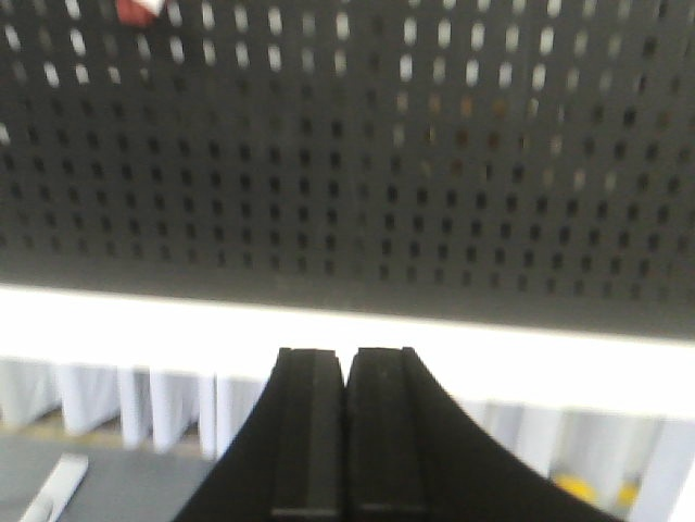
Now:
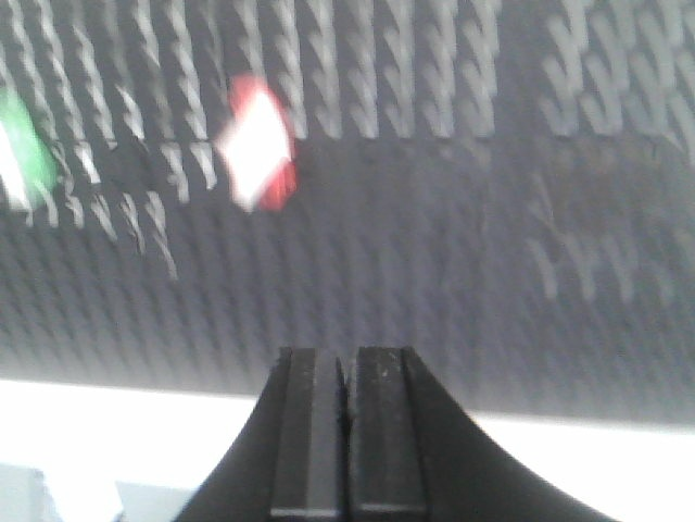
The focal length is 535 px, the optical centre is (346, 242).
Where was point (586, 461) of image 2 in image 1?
[425, 321]
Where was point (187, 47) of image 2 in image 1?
out of view
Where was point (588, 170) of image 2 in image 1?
[434, 30]
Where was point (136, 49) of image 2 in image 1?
out of view
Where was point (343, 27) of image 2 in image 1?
out of view
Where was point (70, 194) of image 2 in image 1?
out of view
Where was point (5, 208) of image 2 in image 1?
out of view
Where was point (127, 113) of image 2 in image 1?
out of view
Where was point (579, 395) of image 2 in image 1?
[421, 256]
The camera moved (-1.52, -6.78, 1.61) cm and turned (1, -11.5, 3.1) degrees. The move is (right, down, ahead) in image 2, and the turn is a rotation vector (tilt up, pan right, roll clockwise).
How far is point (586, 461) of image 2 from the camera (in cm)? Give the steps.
Match in image 1: (425, 321)
Lens distortion: small
Corrected for the turn = (425, 321) rotated by (-1, 11.5, -3.1) degrees = (545, 327)
Parallax in y = 327 − 461 = -134 px
Pixels from centre = 327 − 242 = 85 px
Depth = (focal length × move down − pixels from centre × move ahead) / parallax = (535 × (-6.78) − 85 × 1.61) / (-134) = (-3627.3 − 136.85) / (-134) = -3764.15 / (-134) = 28.1 cm
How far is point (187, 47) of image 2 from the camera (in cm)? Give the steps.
Match in image 1: out of view, so can't triangulate
Depth by eye ≈ 23.7 cm
